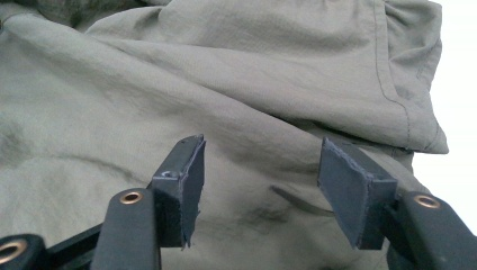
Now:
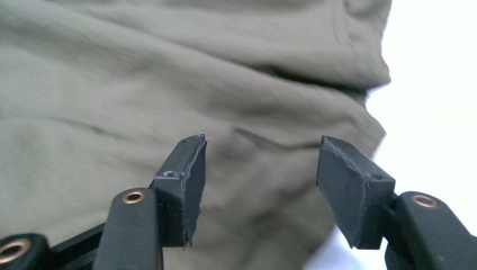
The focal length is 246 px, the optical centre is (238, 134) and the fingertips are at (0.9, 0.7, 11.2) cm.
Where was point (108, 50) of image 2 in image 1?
[143, 91]
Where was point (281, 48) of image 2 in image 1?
[322, 100]
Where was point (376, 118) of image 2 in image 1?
[423, 184]
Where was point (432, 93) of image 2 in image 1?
out of view
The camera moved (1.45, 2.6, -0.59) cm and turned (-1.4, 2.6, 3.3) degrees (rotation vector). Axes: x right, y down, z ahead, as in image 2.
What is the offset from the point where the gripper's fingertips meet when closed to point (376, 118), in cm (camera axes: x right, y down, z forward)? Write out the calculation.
Same point in image 1: (423, 184)
Lens distortion: small
With the camera's turn undone = (423, 184) rotated by (1.4, -2.6, -3.3) degrees = (408, 166)
Parallax in y = 166 - 118 = 48 px
Pixels from centre = 166 - 134 = 32 px
Depth = (focal length * move down - pixels from centre * move ahead) / parallax = (246 * 2.6 - 32 * (-0.59)) / 48 = (639.6 - (-18.88)) / 48 = 658.48 / 48 = 13.7 cm
Right of the camera = (x - centre x) * depth / focal length = (376 - 238) * 13.7 / 246 = 7.7 cm
Down from the camera = (y - centre y) * depth / focal length = (118 - 134) * 13.7 / 246 = -0.9 cm
Offset = (right, down, depth) - fingertips = (7.7, -0.9, 13.7) - (0.9, 0.7, 11.2) = (6.8, -1.6, 2.5) cm
If I closed now, would that point be between the fingertips? no
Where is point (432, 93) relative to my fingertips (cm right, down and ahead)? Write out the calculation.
Same point in image 1: out of view, so can't triangulate
Depth ≈ 15.1 cm
Right of the camera ≈ 12.1 cm
Down from the camera ≈ -2.6 cm
Offset = (right, down, depth) - fingertips = (12.1, -2.6, 15.1) - (0.9, 0.7, 11.2) = (11.2, -3.3, 3.9) cm
If I closed now, would that point be between the fingertips? no
